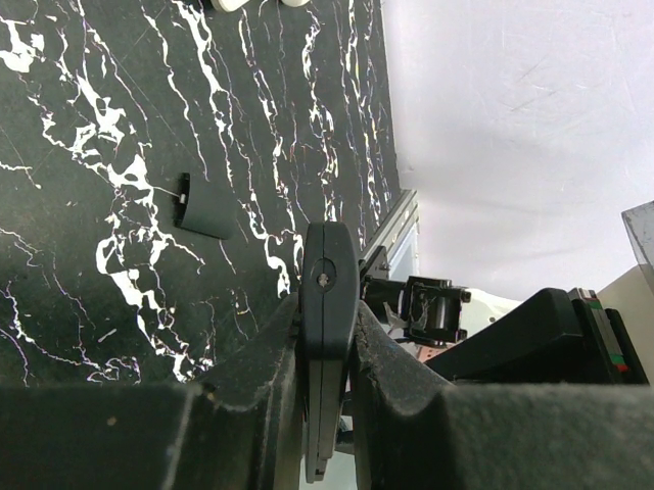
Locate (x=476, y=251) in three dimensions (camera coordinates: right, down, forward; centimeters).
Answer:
(28.5, 1.3, 83.4)

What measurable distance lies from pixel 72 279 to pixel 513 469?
259 mm

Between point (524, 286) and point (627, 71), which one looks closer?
point (627, 71)

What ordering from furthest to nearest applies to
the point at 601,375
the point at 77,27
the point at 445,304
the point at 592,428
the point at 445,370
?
the point at 445,304, the point at 77,27, the point at 445,370, the point at 601,375, the point at 592,428

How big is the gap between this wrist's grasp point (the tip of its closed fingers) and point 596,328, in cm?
10.3

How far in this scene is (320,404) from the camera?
112mm

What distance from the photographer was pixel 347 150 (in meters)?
0.556

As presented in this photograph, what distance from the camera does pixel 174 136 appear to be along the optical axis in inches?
11.74

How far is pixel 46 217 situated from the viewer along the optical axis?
0.738ft

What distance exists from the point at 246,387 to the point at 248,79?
1.105ft

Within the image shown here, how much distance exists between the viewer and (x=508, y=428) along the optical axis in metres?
0.032

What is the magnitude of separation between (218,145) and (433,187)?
1.791ft

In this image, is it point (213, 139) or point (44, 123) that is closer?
point (44, 123)

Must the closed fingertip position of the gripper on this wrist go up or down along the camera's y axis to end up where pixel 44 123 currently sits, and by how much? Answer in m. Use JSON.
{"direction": "up", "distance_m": 0.080}

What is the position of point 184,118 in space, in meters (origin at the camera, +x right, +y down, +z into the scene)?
(-0.098, -0.087, 0.305)

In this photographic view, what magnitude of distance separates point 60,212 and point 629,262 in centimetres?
80.4

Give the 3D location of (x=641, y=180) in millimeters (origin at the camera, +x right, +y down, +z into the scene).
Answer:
(472, -97, 649)

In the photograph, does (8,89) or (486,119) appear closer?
(8,89)

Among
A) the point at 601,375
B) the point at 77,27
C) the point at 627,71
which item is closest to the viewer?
the point at 601,375

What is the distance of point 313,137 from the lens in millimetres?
471

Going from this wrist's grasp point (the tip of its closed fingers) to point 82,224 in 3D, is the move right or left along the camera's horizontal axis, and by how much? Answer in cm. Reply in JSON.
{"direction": "left", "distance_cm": 13.4}

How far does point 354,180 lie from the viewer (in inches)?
22.88

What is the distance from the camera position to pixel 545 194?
2.372ft

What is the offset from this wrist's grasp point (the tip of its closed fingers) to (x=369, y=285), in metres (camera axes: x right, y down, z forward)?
(0.058, 0.036, 0.456)

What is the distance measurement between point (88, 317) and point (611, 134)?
704 millimetres

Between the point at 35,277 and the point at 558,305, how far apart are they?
0.243m

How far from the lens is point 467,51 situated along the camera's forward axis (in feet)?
2.187
